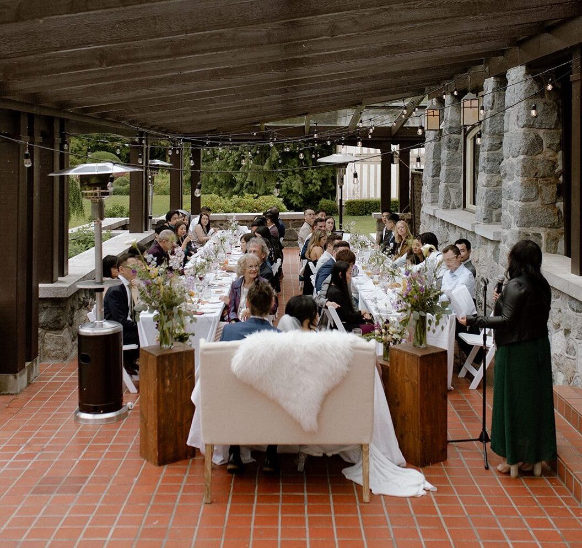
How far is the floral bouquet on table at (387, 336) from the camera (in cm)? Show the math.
Edges: (366, 324), (389, 350)
Physical size parallel to the image plane ≈ 24.6 cm
Size in the image = √((389 − 366)² + (350 − 324)²) = 35 px
Focal length ≈ 790 px
Depth = focal length × physical size / size in the image = 790 × 24.6 / 35 = 555.3 cm
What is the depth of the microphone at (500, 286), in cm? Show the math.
Edges: (503, 274), (497, 294)
Physical size parallel to the image plane ≈ 13.2 cm
Size in the image = √((503 − 497)² + (294 − 274)²) = 21 px
Depth = focal length × physical size / size in the image = 790 × 13.2 / 21 = 496.6 cm
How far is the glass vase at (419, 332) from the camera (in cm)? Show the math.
Edges: (419, 313), (419, 347)
Physical size parallel to the image plane ≈ 23.2 cm
Size in the image = 347 − 313 = 34 px
Depth = focal length × physical size / size in the image = 790 × 23.2 / 34 = 539.1 cm
